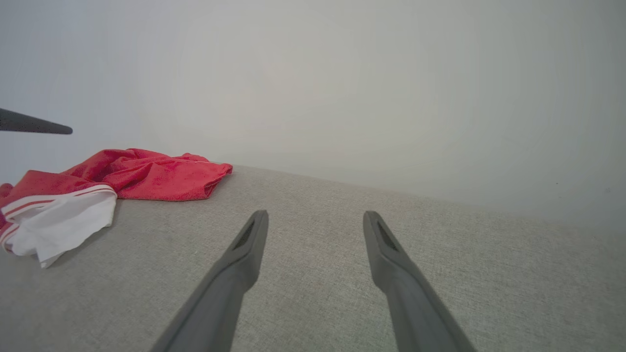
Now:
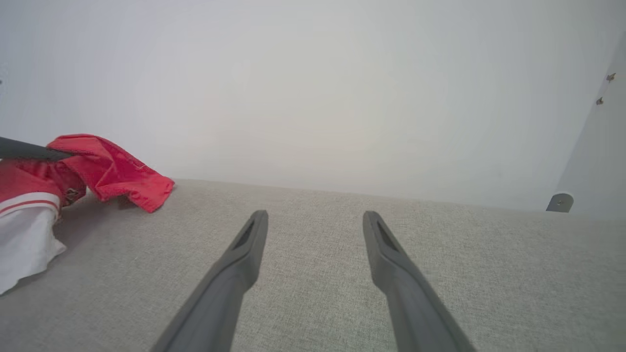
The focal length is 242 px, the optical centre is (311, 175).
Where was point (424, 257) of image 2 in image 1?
[558, 299]
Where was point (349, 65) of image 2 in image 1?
[437, 44]
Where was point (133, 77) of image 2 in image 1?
[193, 58]
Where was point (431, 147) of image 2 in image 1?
[530, 149]
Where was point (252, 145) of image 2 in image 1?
[309, 134]
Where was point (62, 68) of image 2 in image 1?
[128, 48]
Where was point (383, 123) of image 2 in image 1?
[470, 117]
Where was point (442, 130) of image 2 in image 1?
[549, 129]
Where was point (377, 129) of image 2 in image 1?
[462, 123]
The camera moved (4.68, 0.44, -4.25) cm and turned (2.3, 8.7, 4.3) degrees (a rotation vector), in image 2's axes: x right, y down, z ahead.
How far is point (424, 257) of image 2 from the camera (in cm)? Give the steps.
Same point in image 1: (558, 299)
Lens distortion: too large to triangulate
Depth ≈ 21.9 cm
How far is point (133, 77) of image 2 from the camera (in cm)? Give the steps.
Same point in image 1: (193, 58)
Lens distortion: small
With the camera's turn undone = (193, 58) rotated by (-2.3, -8.7, -4.3) degrees = (137, 71)
Parallax in y = 71 - 77 = -6 px, too small to triangulate
Depth ≈ 55.4 cm
